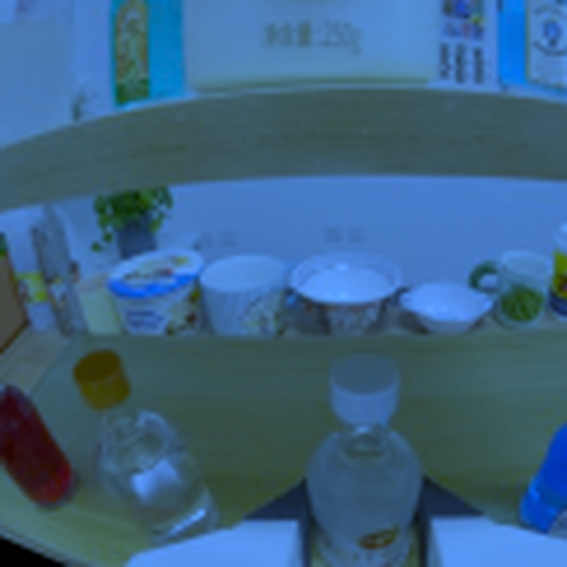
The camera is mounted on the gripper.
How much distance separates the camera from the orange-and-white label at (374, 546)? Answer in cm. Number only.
11.0
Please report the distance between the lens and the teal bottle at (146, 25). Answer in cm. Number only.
15.4
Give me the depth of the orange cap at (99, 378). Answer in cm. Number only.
11.6
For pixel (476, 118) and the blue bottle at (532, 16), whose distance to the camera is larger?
blue bottle at (532, 16)
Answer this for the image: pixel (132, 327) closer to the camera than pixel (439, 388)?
No.
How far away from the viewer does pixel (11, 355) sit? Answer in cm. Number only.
58.5
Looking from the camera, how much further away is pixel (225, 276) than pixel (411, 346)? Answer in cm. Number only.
29.1
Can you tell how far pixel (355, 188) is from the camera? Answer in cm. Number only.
187.0
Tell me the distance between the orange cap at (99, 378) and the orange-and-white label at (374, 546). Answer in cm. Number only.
10.2
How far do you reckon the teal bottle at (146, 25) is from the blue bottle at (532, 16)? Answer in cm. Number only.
17.2
